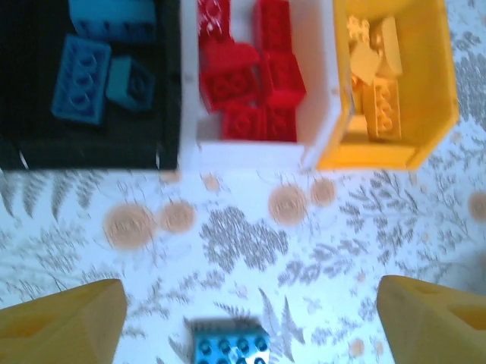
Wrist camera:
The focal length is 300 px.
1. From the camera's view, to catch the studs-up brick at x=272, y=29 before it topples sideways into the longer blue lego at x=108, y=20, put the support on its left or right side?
left
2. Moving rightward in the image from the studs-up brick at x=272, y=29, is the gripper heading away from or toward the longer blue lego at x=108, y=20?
away from
